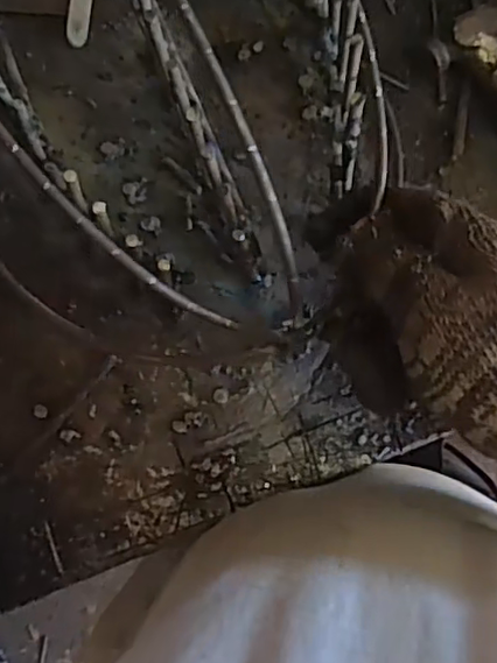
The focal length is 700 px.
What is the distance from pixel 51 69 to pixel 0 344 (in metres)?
0.17

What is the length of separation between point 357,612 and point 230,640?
0.05 m

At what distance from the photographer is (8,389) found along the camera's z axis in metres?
0.40

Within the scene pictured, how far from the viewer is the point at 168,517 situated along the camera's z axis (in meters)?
0.39

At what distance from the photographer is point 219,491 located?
1.282 feet

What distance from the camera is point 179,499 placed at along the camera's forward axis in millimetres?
391

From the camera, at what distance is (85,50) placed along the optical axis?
1.348ft

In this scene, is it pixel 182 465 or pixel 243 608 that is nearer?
pixel 243 608

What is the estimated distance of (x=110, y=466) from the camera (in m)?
0.39

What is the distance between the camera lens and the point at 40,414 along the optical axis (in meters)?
0.39

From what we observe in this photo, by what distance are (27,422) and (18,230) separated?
111 mm

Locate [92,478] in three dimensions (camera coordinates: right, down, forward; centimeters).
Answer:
(-8.7, 8.2, 39.2)

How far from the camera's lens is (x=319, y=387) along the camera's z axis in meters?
0.40

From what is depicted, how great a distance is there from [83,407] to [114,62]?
204mm

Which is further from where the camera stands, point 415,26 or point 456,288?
point 415,26

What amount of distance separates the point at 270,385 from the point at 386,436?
70 millimetres

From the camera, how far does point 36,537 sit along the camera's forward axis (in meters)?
0.39

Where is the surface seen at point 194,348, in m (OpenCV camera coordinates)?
(-0.031, 0.010, 0.397)

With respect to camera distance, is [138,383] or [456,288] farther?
[138,383]

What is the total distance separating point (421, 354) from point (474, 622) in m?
0.10

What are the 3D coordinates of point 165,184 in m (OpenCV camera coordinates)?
(-0.049, -0.086, 0.405)
